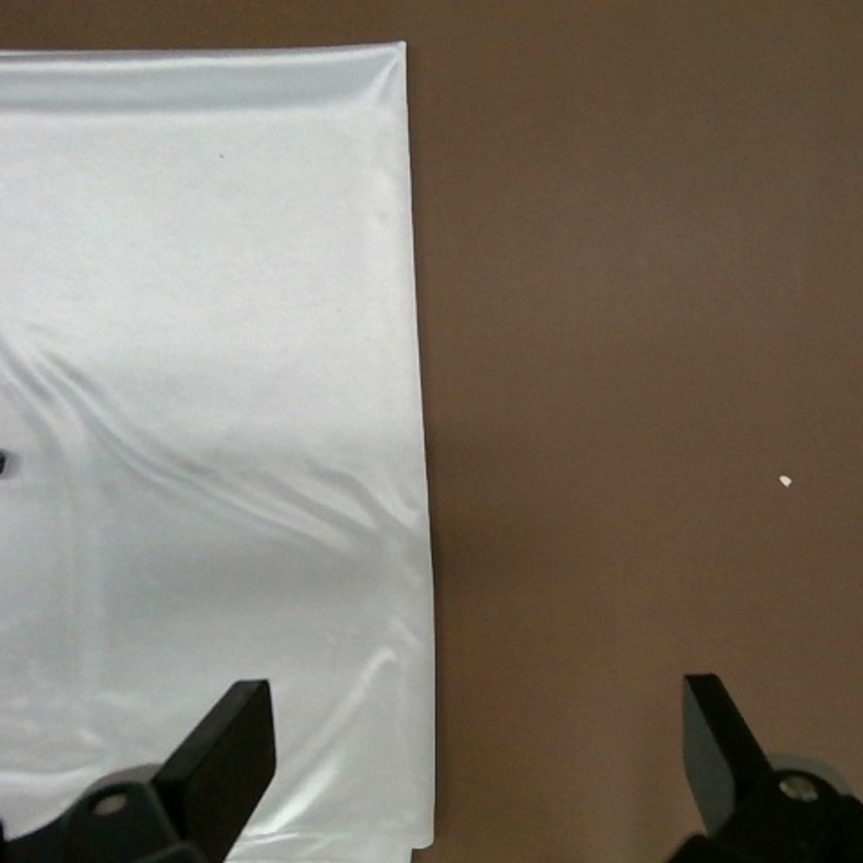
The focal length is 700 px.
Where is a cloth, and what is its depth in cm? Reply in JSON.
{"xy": [184, 319], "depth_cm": 56.1}
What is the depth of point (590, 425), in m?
0.576
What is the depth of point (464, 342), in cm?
56.7
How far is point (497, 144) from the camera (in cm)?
54.6
